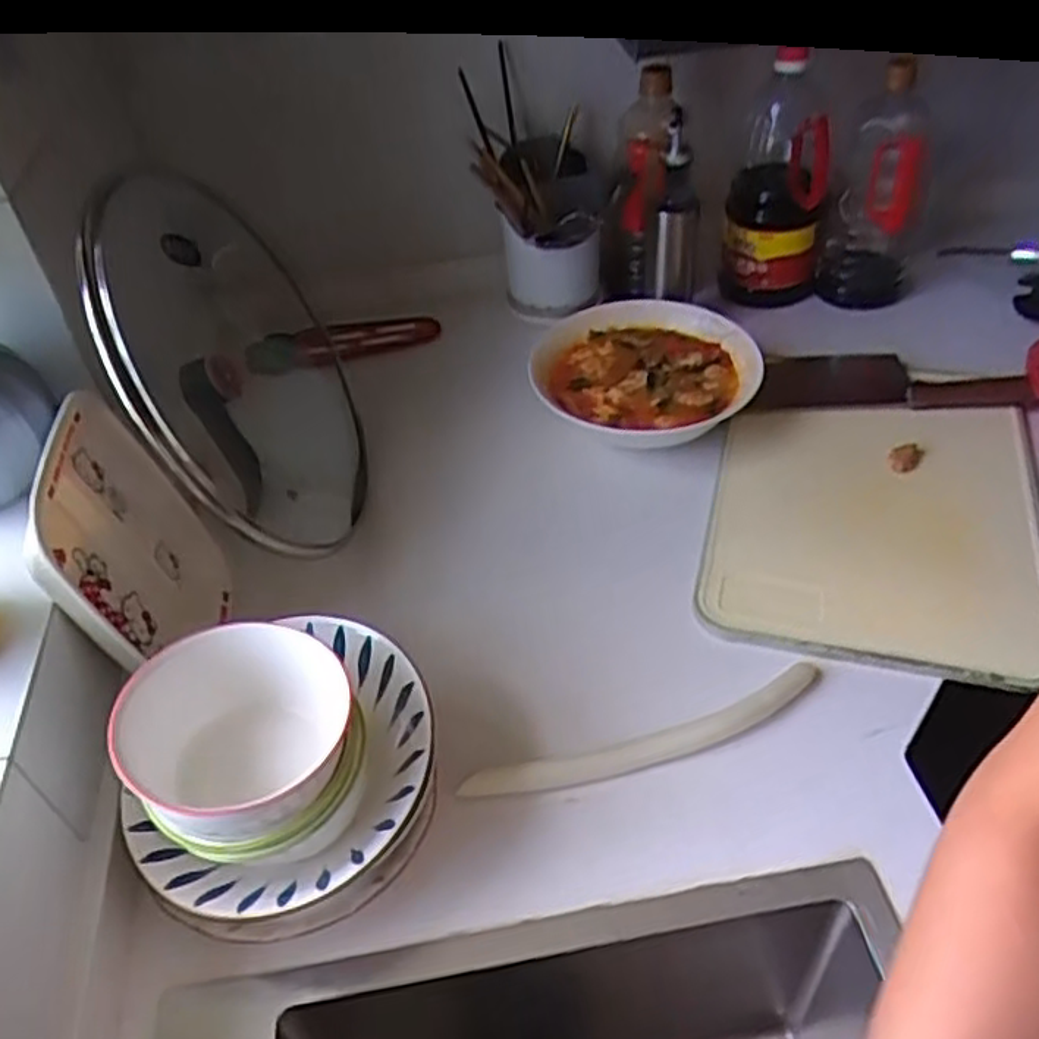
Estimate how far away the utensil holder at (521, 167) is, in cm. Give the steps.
Edges: (498, 41), (578, 309)
Actual size ≈ 30.0 cm
Apparent size = √((578 - 498)² + (309 - 41)²) = 280 px
Focal length ≈ 890 px
Depth = focal length · actual size / apparent size = 890 · 30.0 / 280 = 95.4 cm
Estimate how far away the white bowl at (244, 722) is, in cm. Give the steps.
Edges: (106, 728), (348, 728)
Actual size ≈ 14.2 cm
Apparent size = 348 - 106 = 242 px
Depth = focal length · actual size / apparent size = 890 · 14.2 / 242 = 52.2 cm
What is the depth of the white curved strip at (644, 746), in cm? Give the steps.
Edges: (456, 796), (820, 670)
Actual size ≈ 27.7 cm
Apparent size = √((820 - 456)² + (796 - 670)²) = 385 px
Depth = focal length · actual size / apparent size = 890 · 27.7 / 385 = 64.0 cm
